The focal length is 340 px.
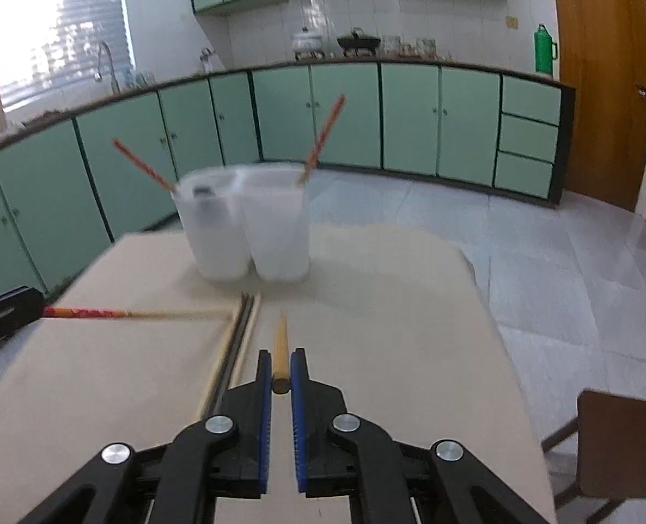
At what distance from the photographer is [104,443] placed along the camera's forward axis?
204mm

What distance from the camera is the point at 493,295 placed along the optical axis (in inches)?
43.65

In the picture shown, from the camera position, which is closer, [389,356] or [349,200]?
[389,356]

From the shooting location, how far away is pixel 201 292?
375mm

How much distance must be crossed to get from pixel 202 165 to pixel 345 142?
3.026ft

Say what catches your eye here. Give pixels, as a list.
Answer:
- red-ended chopstick [101, 312]

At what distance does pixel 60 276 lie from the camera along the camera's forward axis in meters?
1.15

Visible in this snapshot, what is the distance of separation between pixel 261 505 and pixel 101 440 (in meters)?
0.15

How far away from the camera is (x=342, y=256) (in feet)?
1.41

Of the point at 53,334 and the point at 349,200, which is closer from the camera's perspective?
the point at 53,334

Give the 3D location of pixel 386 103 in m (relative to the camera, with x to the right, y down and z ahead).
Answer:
(0.404, -0.953, 1.838)

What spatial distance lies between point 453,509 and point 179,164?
1910 millimetres

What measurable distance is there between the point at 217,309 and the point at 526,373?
90.7 cm

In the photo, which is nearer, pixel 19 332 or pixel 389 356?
pixel 389 356

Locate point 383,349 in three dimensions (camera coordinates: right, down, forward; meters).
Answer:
(0.056, 0.079, 0.296)

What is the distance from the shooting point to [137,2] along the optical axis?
1.51 metres

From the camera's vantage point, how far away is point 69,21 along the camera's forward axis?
1152 millimetres

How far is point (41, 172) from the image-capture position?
968 millimetres
